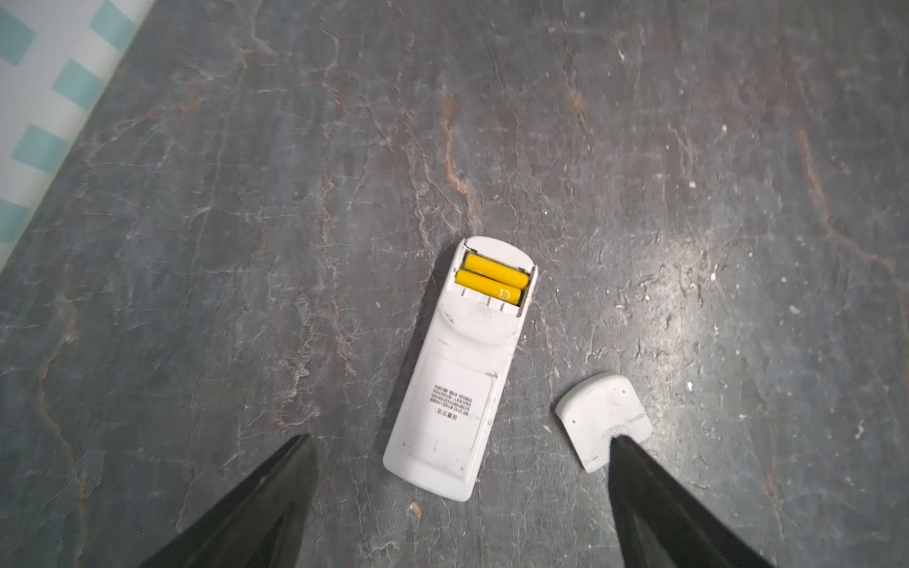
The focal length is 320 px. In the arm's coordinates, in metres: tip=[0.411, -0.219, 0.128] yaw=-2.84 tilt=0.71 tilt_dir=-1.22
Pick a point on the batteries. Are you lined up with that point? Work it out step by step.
Batteries: at (492, 278)
Spot straight below the gripper: (465, 408)
Gap right in the picture: about 0.018 m
Gap up in the picture: about 0.075 m
Picture right, in the arm's axes = (cos(yaw), sin(yaw)) = (cos(-2.84), sin(-2.84)) = (-0.955, -0.297)
Picture up, in the arm's axes = (-sin(yaw), cos(yaw)) = (0.297, -0.955)
Move = gap right * picture right + gap up * picture up = 0.018 * (-0.955, -0.297) + 0.075 * (0.297, -0.955) = (0.005, -0.077) m
Goal = tip + move = (0.411, -0.219) + (0.005, -0.077) = (0.416, -0.296) m
Distance to move = sqrt(0.005^2 + (-0.077)^2) = 0.077 m
Lined up (within 0.02 m)? 0.077 >= 0.02, so no
